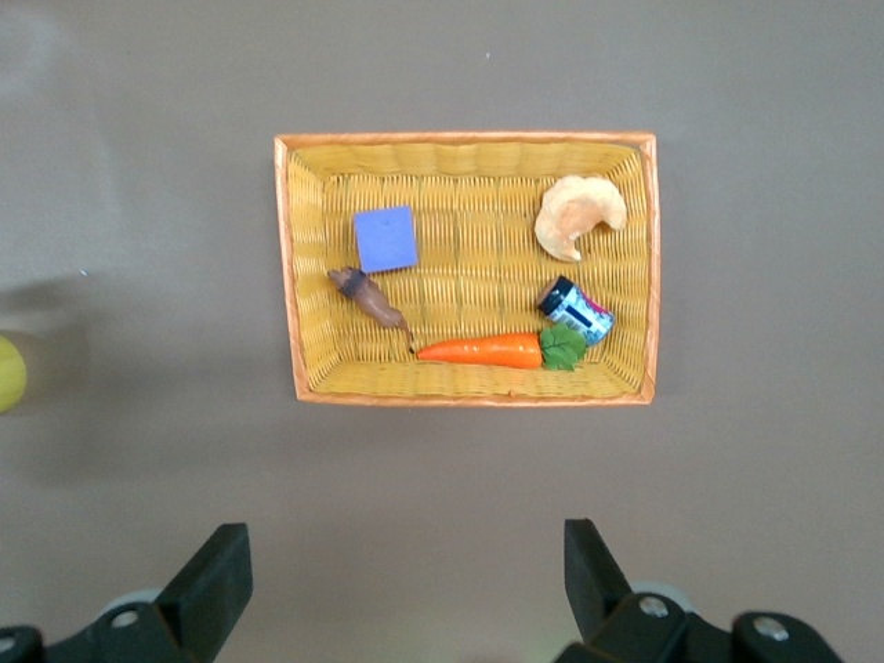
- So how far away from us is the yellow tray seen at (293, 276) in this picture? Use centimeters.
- approximately 56.8cm
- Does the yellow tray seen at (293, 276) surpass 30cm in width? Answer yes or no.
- yes
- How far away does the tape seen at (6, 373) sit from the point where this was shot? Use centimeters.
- approximately 63.1cm
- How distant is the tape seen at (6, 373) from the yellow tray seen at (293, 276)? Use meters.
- approximately 0.383m
